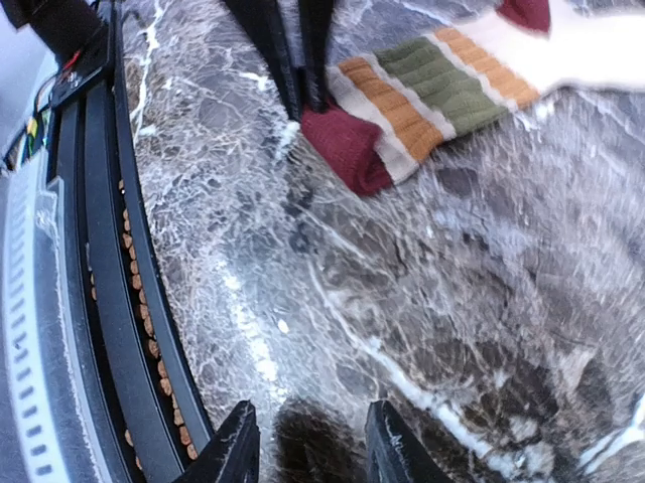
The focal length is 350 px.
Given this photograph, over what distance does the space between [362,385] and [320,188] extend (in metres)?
0.078

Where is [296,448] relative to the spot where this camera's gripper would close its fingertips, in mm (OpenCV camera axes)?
(-6, 18, 10)

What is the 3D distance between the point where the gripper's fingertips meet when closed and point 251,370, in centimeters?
3.3

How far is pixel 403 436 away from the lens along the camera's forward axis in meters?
0.071

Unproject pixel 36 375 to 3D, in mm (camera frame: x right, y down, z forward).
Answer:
(-145, 70, 132)

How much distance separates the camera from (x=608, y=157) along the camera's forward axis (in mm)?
117

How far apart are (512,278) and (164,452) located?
0.147 m

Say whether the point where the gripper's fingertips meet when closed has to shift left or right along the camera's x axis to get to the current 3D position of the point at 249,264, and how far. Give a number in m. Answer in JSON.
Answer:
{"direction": "left", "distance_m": 0.025}

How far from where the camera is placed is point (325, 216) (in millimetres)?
135

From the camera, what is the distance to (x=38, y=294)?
15.1 centimetres

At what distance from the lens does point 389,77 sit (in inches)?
6.00

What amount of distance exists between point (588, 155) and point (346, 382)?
0.471 feet

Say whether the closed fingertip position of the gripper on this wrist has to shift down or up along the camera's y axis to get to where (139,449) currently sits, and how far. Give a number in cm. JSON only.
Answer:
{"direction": "down", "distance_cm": 3.3}

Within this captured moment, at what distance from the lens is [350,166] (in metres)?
0.127

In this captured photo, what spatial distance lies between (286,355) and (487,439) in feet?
0.248

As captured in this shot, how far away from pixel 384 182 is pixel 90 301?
15.1 cm

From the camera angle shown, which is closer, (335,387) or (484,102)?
(335,387)

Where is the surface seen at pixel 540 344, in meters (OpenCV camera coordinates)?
(0.079, 0.036, 0.098)

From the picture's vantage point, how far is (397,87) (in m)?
0.149

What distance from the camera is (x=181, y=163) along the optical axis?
0.540 feet

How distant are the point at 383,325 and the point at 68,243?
0.173 m

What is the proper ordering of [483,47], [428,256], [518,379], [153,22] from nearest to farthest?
[518,379]
[428,256]
[483,47]
[153,22]

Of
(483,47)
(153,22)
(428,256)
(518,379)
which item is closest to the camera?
(518,379)

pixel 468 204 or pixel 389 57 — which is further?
pixel 389 57

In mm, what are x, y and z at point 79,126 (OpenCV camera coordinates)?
(-182, -90, 216)

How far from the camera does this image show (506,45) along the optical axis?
0.488 feet

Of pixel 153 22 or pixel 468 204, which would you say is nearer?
pixel 468 204
